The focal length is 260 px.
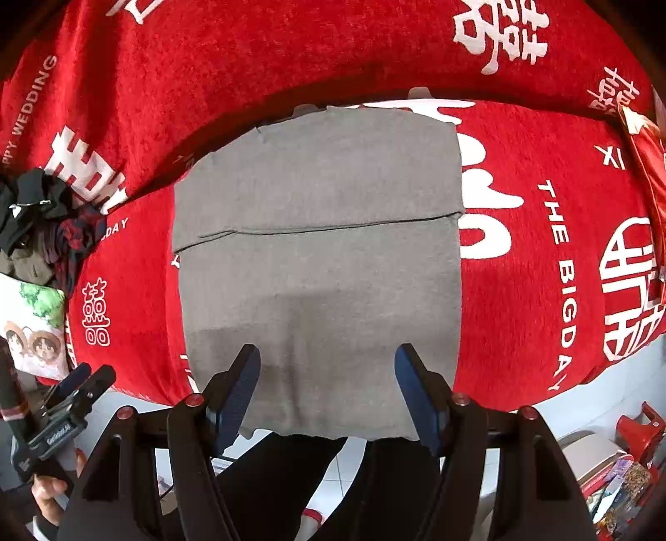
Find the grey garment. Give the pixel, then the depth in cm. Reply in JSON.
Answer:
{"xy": [321, 258], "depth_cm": 31.8}

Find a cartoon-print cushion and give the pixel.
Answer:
(33,329)

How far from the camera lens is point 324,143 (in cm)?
33.5

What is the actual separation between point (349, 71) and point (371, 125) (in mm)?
90

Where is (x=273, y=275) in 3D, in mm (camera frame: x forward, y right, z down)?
(333, -71, -11)

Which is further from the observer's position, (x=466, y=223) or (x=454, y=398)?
(x=466, y=223)

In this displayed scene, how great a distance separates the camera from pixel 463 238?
28.1cm

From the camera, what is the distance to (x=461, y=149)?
0.292m

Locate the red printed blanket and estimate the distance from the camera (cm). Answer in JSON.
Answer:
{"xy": [541, 258], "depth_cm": 25.3}

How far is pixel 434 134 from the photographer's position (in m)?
0.293

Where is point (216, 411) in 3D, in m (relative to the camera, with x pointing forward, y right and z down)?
(0.073, -0.037, 0.043)

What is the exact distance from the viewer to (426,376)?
90 millimetres

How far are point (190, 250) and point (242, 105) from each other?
0.244 meters

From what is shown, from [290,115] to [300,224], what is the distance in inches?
8.74

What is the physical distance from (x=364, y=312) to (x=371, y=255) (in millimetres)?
69

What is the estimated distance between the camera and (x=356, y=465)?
780mm

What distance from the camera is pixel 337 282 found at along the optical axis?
0.311 metres

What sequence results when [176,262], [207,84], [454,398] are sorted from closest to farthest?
[454,398]
[207,84]
[176,262]

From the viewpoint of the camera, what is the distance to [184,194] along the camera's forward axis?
15.51 inches

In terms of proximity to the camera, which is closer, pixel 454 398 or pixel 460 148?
pixel 454 398
